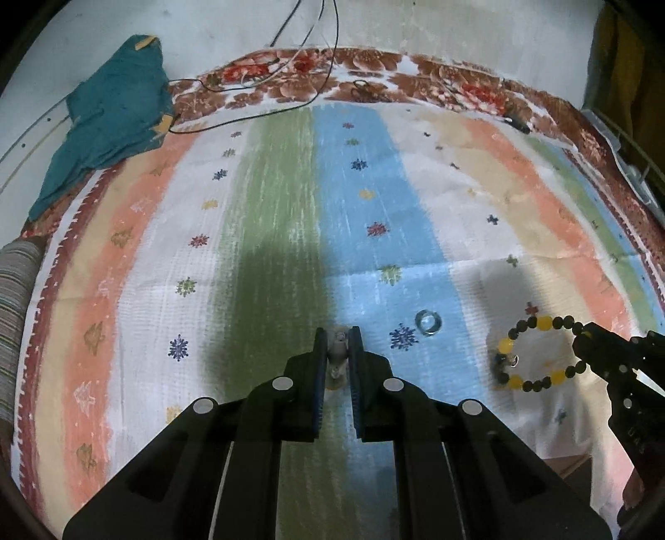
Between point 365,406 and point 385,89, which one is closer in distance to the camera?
point 365,406

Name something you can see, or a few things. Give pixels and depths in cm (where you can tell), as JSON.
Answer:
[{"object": "yellow-and-dark bead bracelet", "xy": [536, 353]}, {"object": "small silver ring", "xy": [428, 323]}, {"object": "striped multicoloured woven bedspread", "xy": [290, 216], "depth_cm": 26.2}]

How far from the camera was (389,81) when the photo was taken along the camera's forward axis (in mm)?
504

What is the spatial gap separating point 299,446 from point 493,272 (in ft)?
0.761

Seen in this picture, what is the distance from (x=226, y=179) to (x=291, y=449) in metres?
0.310

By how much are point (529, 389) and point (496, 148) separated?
42.7 centimetres

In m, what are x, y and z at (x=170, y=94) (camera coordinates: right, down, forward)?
(-0.469, -0.504, 0.468)

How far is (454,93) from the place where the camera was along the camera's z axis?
50.3cm

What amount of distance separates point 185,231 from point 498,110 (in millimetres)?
781

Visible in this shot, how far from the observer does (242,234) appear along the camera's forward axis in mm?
247

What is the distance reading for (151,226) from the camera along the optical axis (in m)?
0.252

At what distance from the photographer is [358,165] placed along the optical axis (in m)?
0.313

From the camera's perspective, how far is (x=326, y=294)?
0.214 m

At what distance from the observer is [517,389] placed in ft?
0.531

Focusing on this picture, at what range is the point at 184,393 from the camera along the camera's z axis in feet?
0.519

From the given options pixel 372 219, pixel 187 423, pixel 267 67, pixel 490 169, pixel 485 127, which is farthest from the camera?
pixel 267 67

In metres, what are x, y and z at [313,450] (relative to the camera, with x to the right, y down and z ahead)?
(-0.016, 0.121, 0.144)

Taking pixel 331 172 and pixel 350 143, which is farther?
pixel 350 143
